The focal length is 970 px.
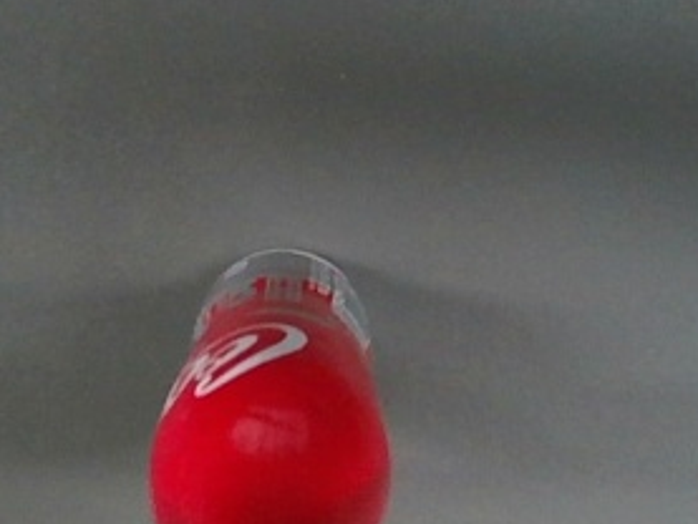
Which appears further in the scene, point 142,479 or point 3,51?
point 142,479

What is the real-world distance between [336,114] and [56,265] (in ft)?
0.32

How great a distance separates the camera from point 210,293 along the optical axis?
0.965 feet

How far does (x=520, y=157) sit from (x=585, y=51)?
36mm

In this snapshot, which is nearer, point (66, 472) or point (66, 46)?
point (66, 46)

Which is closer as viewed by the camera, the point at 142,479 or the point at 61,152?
the point at 61,152

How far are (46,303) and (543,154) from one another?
159 millimetres

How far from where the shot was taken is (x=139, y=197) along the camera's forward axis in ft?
0.96

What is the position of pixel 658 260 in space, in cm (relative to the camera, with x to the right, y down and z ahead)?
(9.6, 0.0, 30.7)

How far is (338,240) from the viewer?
0.30m

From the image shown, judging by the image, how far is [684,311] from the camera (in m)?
0.31

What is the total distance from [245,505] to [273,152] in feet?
0.54

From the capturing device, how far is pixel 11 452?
1.011ft

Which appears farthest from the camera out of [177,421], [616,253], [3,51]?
[616,253]

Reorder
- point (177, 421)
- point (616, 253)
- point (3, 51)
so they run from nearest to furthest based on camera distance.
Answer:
point (177, 421) < point (3, 51) < point (616, 253)

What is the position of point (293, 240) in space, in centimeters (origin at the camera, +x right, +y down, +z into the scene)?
(-1.7, -0.7, 29.9)

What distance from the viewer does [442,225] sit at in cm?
30.1

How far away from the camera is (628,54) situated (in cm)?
29.3

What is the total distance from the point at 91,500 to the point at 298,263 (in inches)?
4.11

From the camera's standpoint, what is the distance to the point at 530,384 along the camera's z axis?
1.028ft

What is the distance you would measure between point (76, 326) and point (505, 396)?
13.8 centimetres

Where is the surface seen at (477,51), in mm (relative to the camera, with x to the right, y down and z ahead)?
(38, -62, 290)

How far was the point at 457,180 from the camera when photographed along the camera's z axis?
29.8 centimetres
